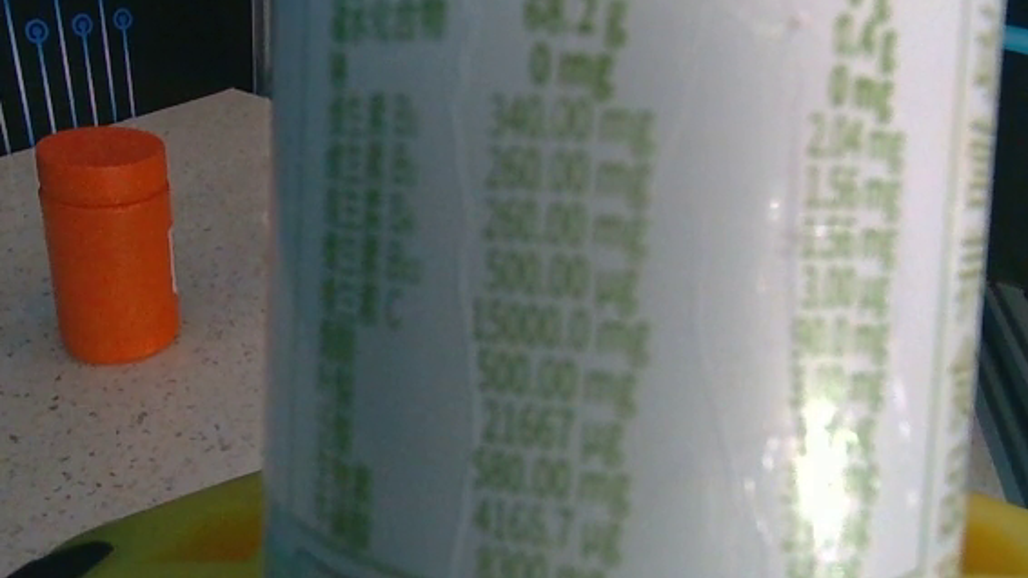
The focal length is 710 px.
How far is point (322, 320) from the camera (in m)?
0.047
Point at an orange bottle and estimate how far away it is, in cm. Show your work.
Position in the image: (109, 246)
Endpoints: (97, 126), (127, 362)
Size in pixels = √((127 - 97)² + (362 - 126)²) = 238 px
Real size ≈ 11.8 cm
Depth = focal length · real size / size in pixels = 710 · 11.8 / 238 = 35.2 cm
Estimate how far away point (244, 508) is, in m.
0.067
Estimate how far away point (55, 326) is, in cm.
36.9
